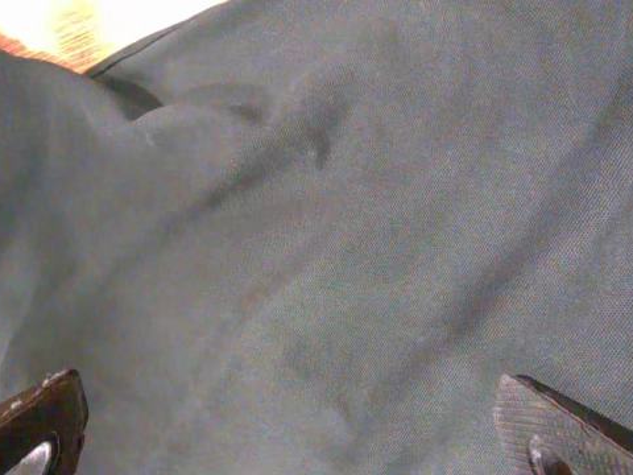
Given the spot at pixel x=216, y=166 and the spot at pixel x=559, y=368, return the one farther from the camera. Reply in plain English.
The spot at pixel x=216, y=166 is more distant.
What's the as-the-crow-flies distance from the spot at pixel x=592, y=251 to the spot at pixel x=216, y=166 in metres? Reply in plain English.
approx 0.162 m
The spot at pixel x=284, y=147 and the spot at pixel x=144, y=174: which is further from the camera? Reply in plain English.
It would be the spot at pixel x=144, y=174.
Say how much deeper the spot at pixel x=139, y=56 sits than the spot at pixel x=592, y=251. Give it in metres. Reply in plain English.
Looks like 0.081 m.
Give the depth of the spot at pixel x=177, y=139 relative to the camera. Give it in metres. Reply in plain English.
Around 0.221 m.
